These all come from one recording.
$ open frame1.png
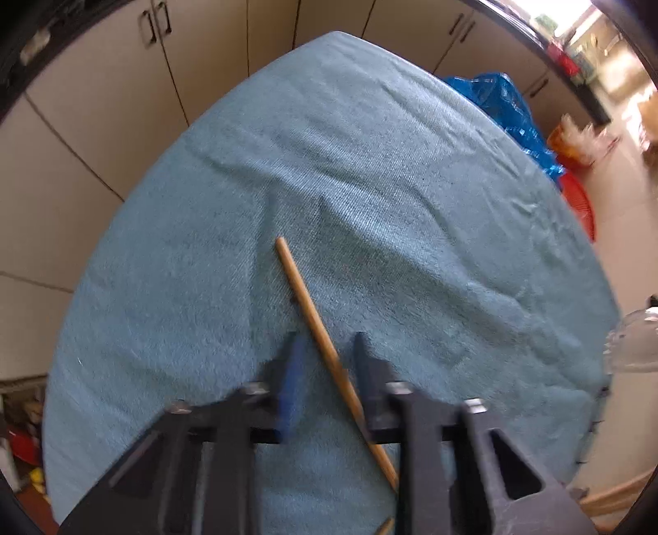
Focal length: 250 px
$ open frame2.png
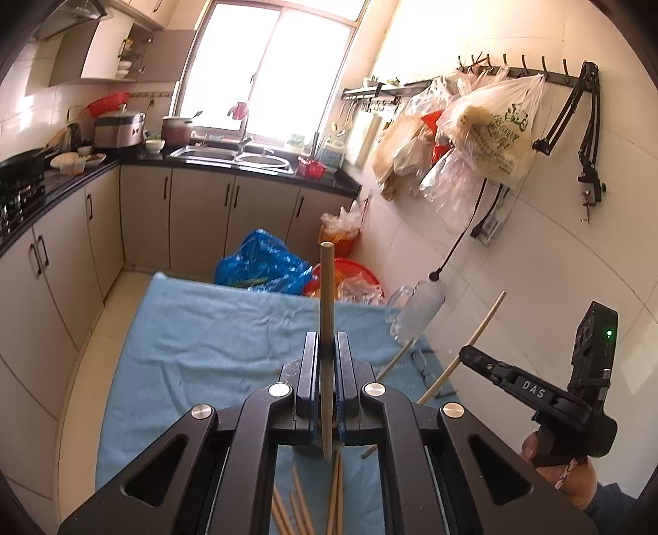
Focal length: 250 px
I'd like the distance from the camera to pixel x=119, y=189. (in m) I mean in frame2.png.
~1.018 meters
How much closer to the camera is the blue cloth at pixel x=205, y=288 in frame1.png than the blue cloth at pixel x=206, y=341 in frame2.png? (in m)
0.307 meters
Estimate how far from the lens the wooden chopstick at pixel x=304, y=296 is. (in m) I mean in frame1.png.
~0.119 meters
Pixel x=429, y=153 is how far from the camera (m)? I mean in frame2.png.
~0.804 meters
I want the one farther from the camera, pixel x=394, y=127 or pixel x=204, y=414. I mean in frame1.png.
pixel x=394, y=127
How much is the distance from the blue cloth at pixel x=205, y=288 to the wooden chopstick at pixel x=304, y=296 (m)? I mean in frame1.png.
~0.049 meters
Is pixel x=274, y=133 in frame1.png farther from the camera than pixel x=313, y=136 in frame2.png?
no
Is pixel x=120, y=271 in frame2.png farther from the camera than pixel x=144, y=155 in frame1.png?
yes
